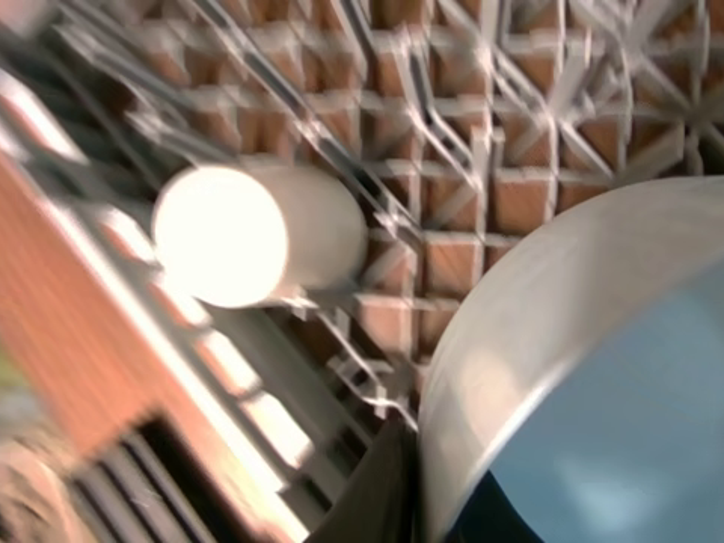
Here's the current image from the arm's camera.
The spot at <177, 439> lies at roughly 0.330 m from the camera.
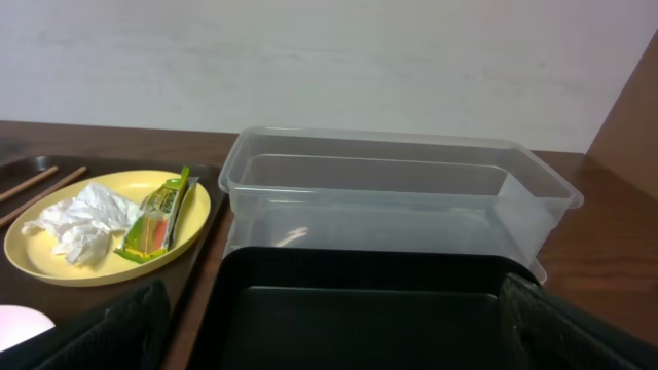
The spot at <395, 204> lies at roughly 0.283 m from the camera.
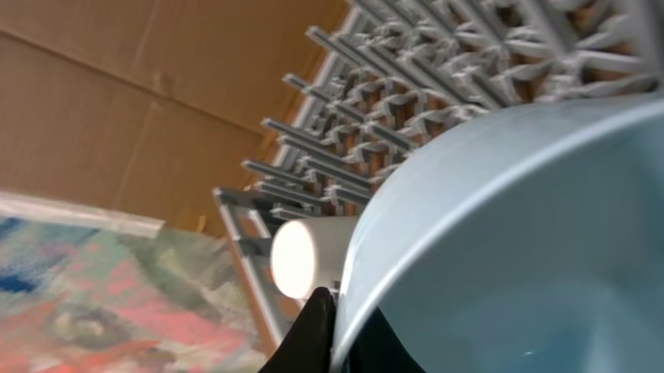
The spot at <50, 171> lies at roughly 0.467 m from the camera.
